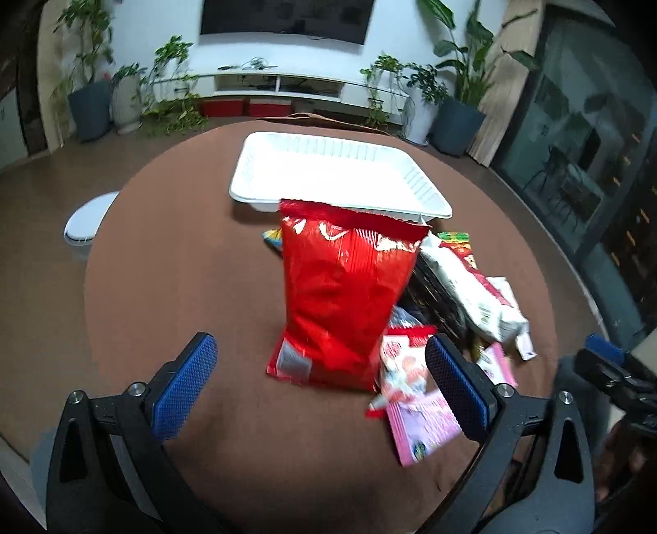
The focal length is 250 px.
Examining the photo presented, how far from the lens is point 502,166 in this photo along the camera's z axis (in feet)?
7.023

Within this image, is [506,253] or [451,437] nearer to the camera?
[451,437]

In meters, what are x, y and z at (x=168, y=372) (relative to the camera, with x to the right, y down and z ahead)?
(-0.052, 0.038, 0.070)

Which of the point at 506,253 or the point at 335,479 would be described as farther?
the point at 506,253

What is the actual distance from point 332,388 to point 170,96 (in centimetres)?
218.4

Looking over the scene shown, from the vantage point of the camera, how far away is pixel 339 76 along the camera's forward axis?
1.648 meters

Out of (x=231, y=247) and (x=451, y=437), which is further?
(x=231, y=247)

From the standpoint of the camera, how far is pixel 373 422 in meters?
0.166

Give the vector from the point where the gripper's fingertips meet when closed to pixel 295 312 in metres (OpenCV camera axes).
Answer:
(-0.017, -0.003, 0.031)

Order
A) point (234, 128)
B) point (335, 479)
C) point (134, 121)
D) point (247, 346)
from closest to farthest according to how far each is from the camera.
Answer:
point (335, 479), point (247, 346), point (234, 128), point (134, 121)

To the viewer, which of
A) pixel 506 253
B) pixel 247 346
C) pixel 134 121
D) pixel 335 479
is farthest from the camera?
pixel 134 121

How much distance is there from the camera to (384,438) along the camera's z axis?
0.515 ft

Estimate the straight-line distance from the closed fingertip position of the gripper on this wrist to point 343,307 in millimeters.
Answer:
27

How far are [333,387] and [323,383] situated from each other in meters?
0.010

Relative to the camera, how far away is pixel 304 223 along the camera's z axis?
151mm

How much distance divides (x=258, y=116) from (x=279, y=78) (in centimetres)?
37.8

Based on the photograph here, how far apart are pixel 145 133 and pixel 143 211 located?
76.37 inches

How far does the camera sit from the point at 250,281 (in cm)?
23.6

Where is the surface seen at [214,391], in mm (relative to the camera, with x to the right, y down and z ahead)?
(-80, 97, 162)

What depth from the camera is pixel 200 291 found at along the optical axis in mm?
218

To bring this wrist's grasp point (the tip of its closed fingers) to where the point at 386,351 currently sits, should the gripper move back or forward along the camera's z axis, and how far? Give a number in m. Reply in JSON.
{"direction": "forward", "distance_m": 0.043}

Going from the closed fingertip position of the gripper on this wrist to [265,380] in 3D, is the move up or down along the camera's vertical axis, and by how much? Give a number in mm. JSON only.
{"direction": "down", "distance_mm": 55}

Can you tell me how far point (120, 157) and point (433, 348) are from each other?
201.4 cm

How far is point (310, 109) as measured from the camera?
185.2 cm

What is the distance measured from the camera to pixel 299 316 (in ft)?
0.527

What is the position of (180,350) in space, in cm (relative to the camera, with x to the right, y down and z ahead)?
(-11.5, 7.2, 17.7)

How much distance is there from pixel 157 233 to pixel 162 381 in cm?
24.4
